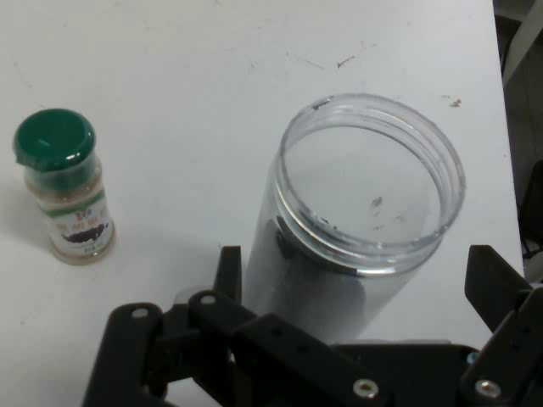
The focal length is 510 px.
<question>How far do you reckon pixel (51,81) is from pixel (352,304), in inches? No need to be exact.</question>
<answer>12 inches</answer>
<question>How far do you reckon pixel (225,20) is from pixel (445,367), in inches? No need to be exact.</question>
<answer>16 inches</answer>
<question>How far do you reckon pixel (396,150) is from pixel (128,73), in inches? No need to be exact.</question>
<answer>11 inches</answer>
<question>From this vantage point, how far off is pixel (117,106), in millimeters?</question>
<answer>392 millimeters</answer>
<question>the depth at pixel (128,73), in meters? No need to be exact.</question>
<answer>0.41 meters</answer>
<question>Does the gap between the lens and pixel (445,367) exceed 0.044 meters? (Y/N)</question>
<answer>Y</answer>
